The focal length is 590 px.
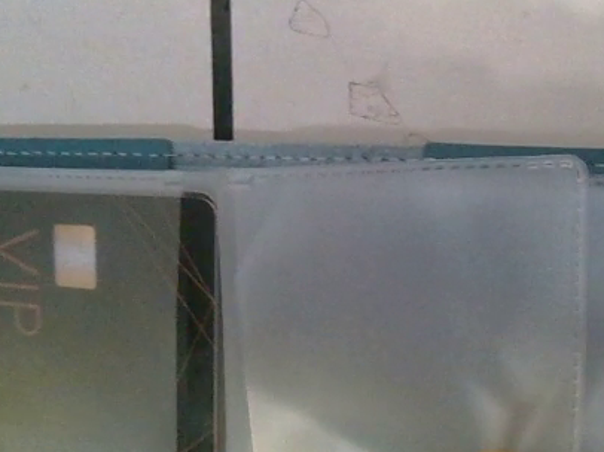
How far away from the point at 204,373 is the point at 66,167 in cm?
4.8

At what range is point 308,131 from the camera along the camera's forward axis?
101mm

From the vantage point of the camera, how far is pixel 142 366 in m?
0.105

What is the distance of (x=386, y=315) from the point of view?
0.286 ft

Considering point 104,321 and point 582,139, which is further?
point 104,321

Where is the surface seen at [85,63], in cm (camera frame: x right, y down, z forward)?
(-4.0, -3.0, 11.5)

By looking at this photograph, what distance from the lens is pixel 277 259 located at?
0.092m

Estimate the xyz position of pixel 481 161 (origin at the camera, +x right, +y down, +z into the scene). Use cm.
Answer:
(2.6, -0.9, 8.6)

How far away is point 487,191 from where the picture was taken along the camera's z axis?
0.270ft

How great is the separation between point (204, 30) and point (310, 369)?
0.061 meters

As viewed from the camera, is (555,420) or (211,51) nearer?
(555,420)

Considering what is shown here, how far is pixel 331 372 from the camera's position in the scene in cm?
9.0

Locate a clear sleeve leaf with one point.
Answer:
[400, 298]

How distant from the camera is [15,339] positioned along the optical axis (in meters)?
0.119

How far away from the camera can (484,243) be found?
83mm
